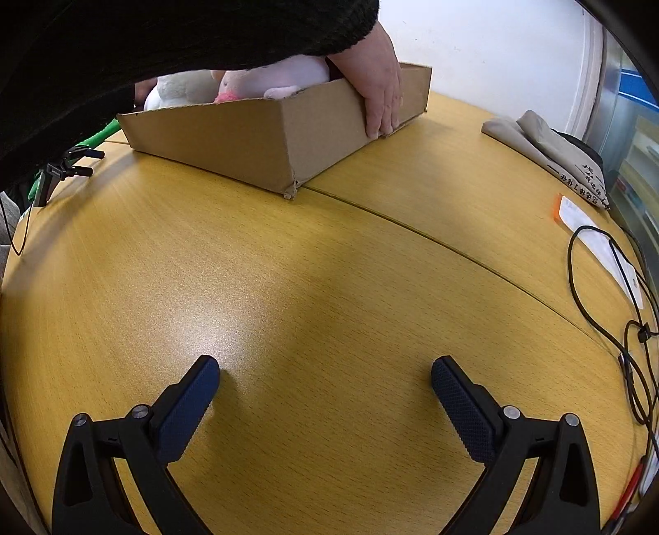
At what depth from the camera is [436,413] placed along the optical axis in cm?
10.7

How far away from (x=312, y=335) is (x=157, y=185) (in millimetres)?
257

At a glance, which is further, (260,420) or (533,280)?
(533,280)

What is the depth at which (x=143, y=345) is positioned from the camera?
5.02 inches

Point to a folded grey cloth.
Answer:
[548, 148]

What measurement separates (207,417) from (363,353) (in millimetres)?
89

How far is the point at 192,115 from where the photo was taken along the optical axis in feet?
0.58

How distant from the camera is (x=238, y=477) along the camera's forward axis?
89 millimetres

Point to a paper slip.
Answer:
(597, 235)

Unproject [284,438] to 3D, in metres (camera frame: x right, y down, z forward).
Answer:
(-0.020, 0.073, 0.103)

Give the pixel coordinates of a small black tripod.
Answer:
(62, 165)

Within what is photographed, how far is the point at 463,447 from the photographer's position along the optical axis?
9.5 cm

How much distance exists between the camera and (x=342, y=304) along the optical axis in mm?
146

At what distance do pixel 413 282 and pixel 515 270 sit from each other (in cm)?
9.3

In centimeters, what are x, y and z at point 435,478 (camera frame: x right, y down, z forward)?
(5.2, 9.3, 8.7)

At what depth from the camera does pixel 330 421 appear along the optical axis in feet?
0.35

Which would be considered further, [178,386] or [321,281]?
[321,281]

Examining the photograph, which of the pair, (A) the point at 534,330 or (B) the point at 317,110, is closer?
(A) the point at 534,330

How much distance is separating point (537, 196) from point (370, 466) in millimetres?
347

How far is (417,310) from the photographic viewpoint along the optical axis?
14.2cm
